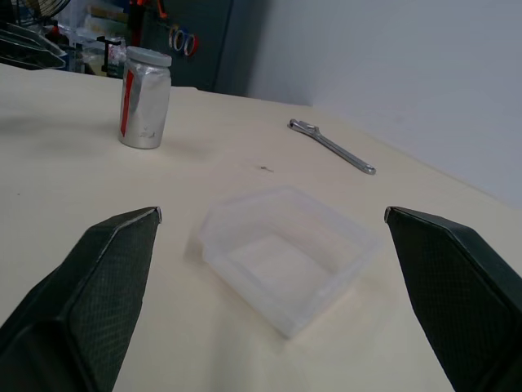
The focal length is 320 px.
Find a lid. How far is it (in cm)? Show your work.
Pixel: (142, 55)
Opposite edges: (127, 51), (170, 61)
Apparent size = √((170 - 127)² + (61 - 51)²) = 44 px
True size ≈ 4.8 cm
Depth = focal length × true size / apparent size = 320 × 4.8 / 44 = 34.9 cm
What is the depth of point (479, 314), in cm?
6.2
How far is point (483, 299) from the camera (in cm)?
6.1
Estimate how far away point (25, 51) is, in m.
0.288
